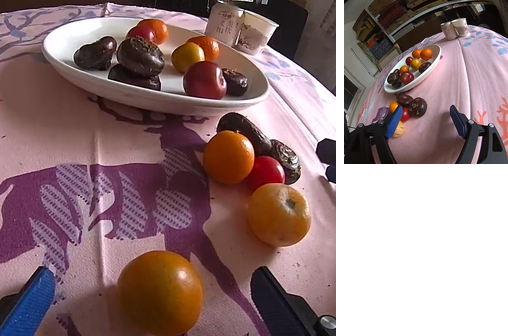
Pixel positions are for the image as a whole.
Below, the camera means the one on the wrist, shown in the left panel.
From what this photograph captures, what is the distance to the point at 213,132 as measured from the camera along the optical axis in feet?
0.740

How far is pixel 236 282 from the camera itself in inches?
5.08

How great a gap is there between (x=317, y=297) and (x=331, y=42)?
5.297ft

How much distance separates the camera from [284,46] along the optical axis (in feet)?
4.367

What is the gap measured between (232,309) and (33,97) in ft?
0.745

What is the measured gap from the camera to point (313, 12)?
3.897 feet

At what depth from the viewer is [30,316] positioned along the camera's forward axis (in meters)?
0.074

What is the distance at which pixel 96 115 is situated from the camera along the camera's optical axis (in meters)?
0.201

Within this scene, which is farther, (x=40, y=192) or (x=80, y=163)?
(x=80, y=163)

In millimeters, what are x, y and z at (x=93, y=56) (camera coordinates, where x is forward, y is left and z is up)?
(221, 70, 109)

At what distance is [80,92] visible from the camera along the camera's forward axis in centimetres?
22.0

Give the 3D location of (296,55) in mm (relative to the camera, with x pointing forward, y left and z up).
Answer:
(1430, -859, 781)

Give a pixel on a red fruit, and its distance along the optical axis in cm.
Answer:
(265, 173), 17.1 cm

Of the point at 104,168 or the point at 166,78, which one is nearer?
the point at 104,168

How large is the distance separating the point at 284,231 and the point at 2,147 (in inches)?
7.67

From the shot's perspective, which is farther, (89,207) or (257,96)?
(257,96)

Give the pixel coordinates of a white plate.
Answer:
(67, 43)

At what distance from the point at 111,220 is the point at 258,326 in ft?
0.336

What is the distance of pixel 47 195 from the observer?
0.456 ft

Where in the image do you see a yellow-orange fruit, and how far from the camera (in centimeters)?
(279, 214), 13.5 centimeters
